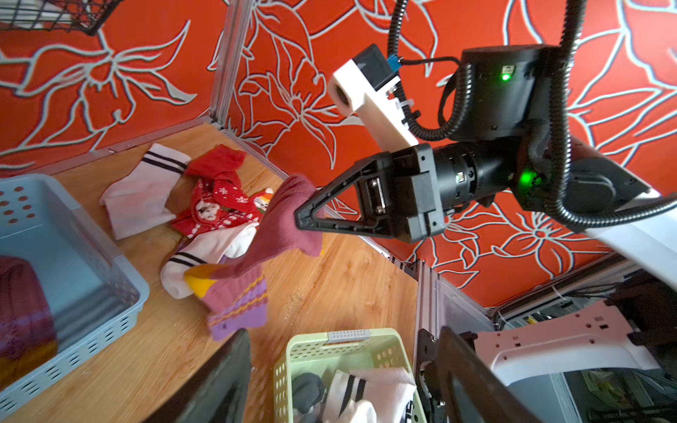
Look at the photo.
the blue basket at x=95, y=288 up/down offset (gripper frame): 14.8 cm down
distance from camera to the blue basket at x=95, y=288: 31.5 cm
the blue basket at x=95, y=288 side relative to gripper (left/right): Left
